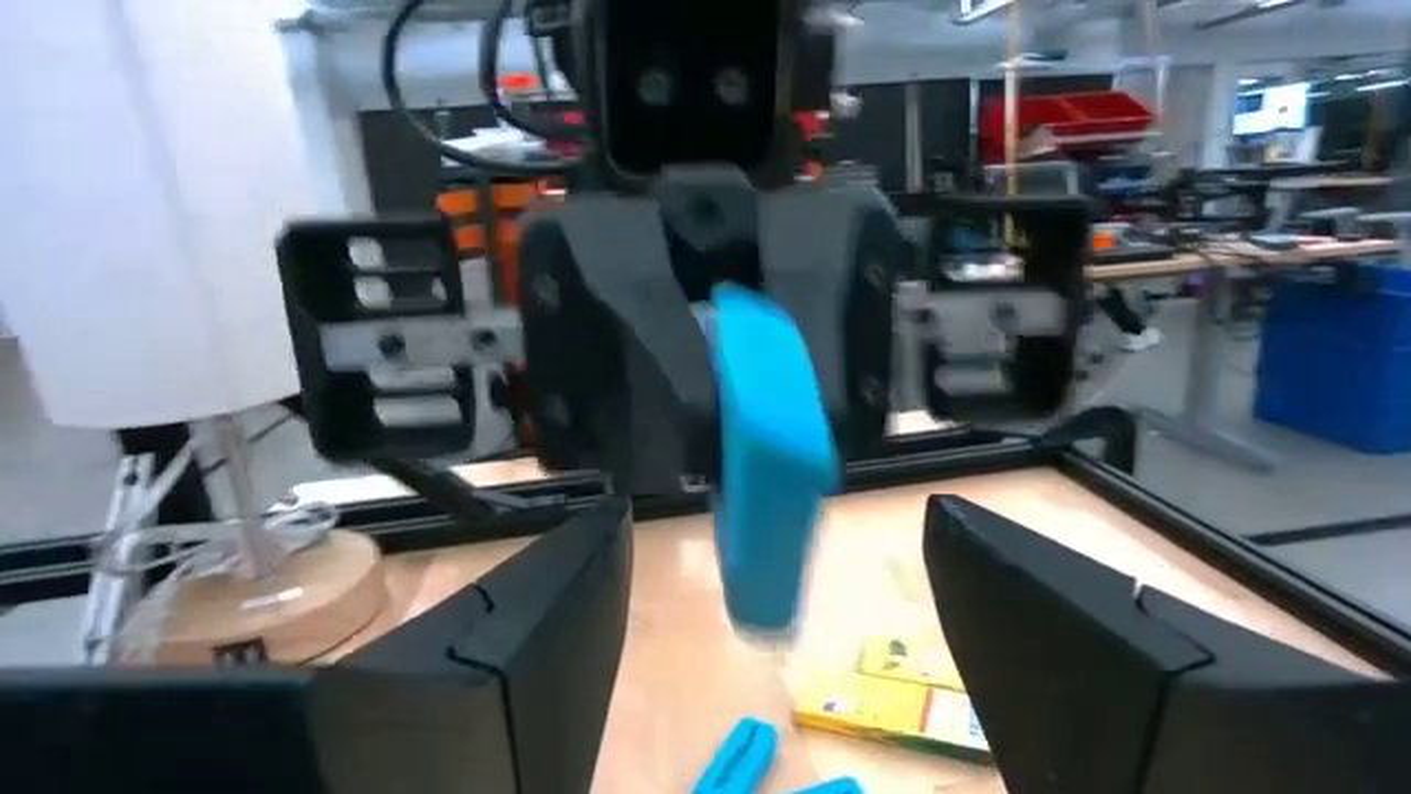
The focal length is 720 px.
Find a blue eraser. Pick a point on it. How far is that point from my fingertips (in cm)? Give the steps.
Where the fingertips would meet: pixel (777, 523), depth ~ 10.9 cm
Blue eraser: pixel (781, 477), depth ~ 7.8 cm
Forward = object depth - fingertip depth = 7.8 - 10.9 = -3.1 cm
Right of the fingertips ~ -0.3 cm
Down from the fingertips ~ -1.0 cm
Total distance = sqrt(forward**2 + right**2 + down**2) = sqrt((-3.1)**2 + (-0.3)**2 + (-1.0)**2) = 3.3 cm
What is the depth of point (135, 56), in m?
0.332
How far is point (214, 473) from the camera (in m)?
0.519
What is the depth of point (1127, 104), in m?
4.597
